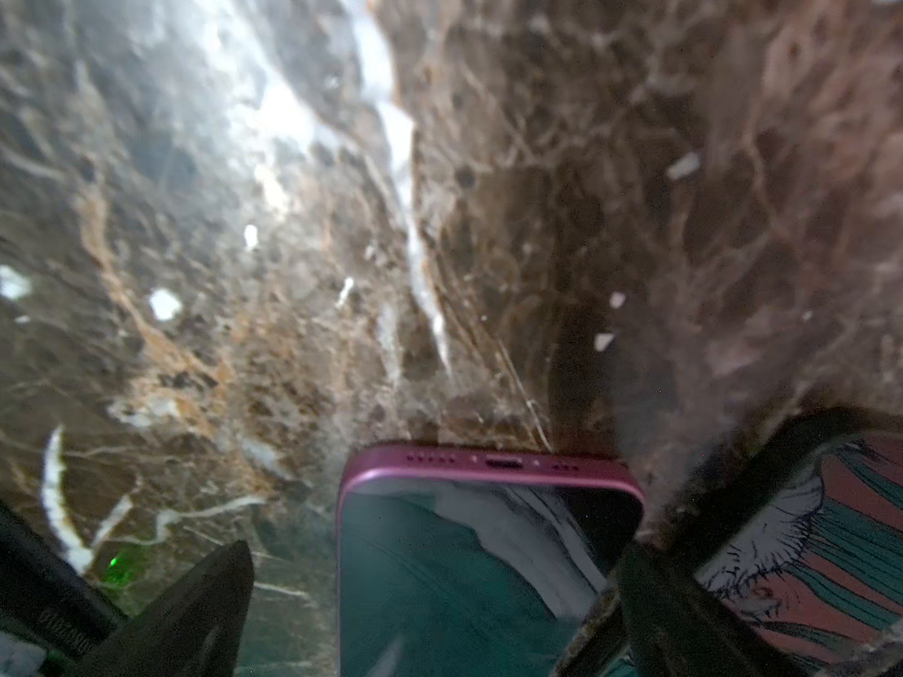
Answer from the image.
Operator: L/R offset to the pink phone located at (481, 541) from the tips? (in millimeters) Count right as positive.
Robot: 12
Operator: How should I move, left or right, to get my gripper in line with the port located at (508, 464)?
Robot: right
